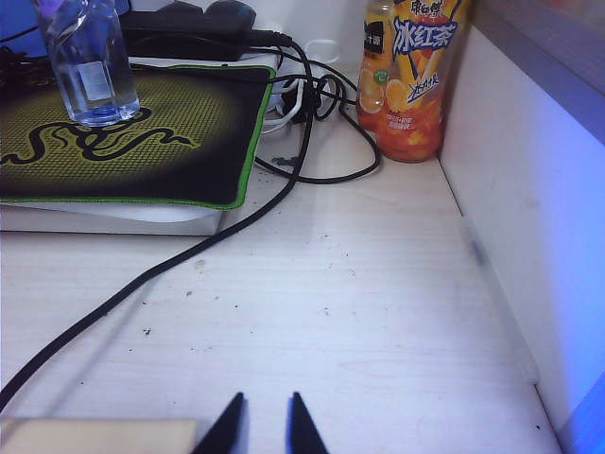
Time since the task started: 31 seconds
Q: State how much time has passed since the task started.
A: 31 seconds
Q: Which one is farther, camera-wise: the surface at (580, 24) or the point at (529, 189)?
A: the point at (529, 189)
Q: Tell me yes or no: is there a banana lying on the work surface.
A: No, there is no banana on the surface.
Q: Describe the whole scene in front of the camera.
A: A pale, lightly marked work surface has a black cable running across it and more cables tangled towards the back. A clear bottle stands on a dark mat with a green edge and a snake design, and an orange-labelled drink bottle stands near a white upright panel on the right. Two dark, blurry tips and part of a tan object show at the bottom edge.
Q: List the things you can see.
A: I can see an orange-labelled drink bottle, a clear bottle, a dark mat with a green edge, black cables, a white side panel, a tan object and two dark gripper tips.
